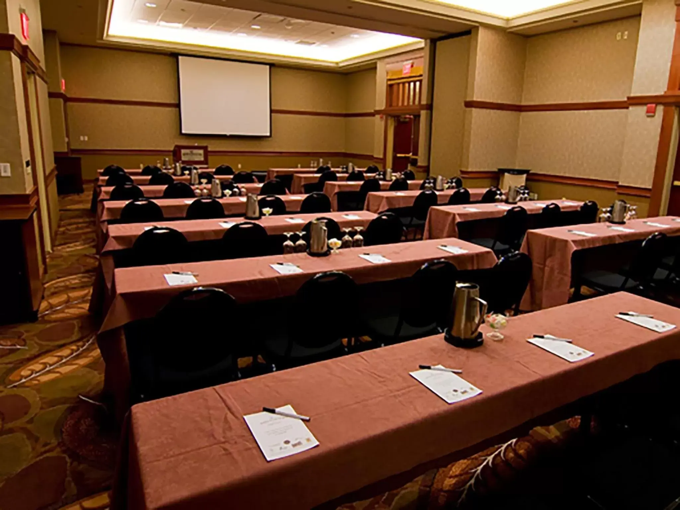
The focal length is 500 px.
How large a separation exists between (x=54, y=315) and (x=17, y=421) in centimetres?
178

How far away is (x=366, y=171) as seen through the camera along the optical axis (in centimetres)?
1229

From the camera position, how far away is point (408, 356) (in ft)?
6.86

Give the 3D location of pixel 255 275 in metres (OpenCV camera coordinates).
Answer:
(-0.54, 0.13, 3.18)

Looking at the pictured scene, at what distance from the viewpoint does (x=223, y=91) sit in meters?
14.3

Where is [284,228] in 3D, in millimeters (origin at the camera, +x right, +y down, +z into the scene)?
(-530, -250, 4754)

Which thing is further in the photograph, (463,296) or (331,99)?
(331,99)

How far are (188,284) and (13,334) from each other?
2143 millimetres

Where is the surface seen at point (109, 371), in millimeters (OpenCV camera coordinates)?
(-1293, 652, 2787)

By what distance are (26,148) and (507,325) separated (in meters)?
4.57

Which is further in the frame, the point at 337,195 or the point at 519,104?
the point at 519,104

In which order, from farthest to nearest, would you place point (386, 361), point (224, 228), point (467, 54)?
point (467, 54)
point (224, 228)
point (386, 361)

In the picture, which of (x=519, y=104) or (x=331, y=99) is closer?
(x=519, y=104)

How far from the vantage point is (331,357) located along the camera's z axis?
2928 millimetres

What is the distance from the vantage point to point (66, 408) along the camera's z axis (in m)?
3.03

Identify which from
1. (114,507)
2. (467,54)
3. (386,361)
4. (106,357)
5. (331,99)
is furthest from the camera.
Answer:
(331,99)

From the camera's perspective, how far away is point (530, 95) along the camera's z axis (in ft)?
33.8

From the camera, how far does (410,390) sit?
180cm

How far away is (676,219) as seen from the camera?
5977mm

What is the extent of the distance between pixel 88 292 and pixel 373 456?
4.44m

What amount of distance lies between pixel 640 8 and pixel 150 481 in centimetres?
958

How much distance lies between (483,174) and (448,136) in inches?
44.3

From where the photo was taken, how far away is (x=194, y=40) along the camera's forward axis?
1323cm
